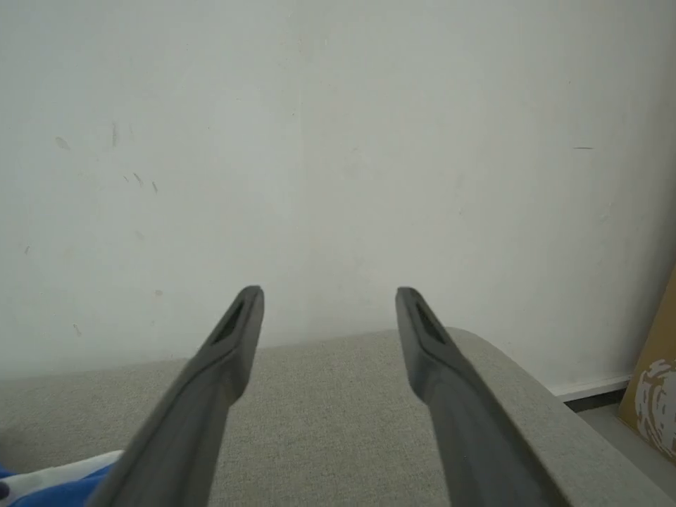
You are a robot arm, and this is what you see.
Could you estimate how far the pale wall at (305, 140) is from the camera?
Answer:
Approximately 46.7 cm.
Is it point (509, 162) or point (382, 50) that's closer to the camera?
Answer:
Point (382, 50) is in front.
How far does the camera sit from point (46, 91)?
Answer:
38.6 cm or so.
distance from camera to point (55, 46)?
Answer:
Roughly 37.3 cm from the viewpoint.
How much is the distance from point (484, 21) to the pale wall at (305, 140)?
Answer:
Around 28.8 cm.
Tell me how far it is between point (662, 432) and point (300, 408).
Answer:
Estimated: 72.1 cm.
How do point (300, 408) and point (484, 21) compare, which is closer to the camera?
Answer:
Point (300, 408) is in front.
